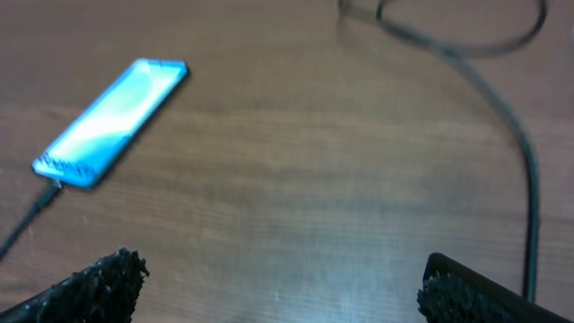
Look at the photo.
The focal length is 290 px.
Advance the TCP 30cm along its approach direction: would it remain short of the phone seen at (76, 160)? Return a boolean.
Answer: false
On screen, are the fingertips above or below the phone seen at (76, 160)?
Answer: below
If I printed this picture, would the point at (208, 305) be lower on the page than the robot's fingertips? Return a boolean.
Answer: true
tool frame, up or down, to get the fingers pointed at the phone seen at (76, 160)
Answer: down
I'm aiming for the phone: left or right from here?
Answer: left
